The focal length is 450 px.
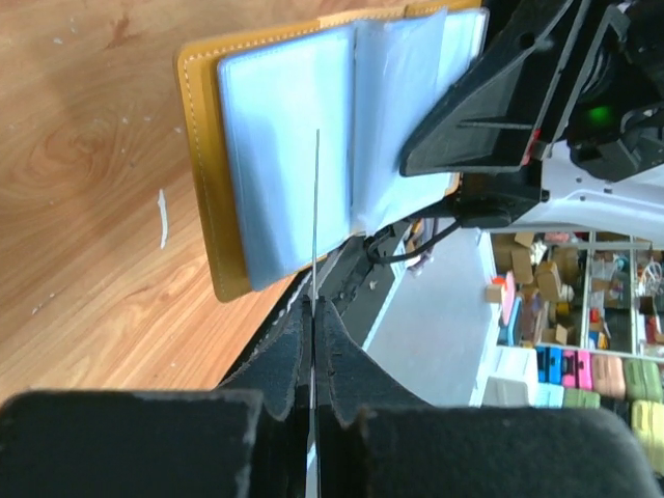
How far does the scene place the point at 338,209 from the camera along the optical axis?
204mm

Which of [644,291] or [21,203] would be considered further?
[644,291]

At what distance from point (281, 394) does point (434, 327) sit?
59.8 centimetres

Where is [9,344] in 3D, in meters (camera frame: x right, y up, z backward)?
(-0.140, -0.042, -0.188)

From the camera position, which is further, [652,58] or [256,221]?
[652,58]

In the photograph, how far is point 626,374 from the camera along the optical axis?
3.818 metres

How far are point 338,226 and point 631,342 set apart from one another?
4.744m

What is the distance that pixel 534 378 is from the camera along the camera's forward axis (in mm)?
3696

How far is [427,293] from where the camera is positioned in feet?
2.032

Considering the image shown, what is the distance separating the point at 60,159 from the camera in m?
0.206

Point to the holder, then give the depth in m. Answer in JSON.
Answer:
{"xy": [201, 156], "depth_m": 0.144}

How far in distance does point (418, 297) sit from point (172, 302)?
15.29 inches

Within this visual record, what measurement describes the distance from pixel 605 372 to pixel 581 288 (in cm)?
90.1

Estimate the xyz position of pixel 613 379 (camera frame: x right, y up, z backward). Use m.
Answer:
(2.382, -1.103, -3.823)

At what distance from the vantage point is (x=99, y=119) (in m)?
0.222

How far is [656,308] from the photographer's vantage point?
4.129 m

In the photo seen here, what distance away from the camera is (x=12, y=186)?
0.621ft

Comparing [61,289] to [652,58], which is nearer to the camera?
[61,289]
